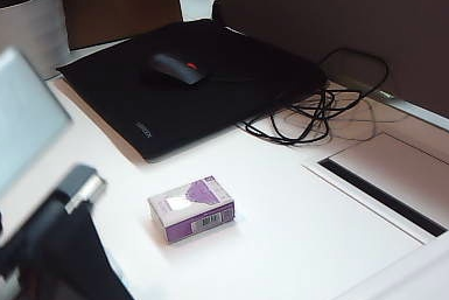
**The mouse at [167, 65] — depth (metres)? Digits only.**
0.750

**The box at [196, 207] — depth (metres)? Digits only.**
0.520

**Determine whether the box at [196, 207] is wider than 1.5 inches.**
Yep.

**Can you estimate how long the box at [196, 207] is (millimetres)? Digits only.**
77

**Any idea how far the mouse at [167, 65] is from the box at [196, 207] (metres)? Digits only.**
0.307

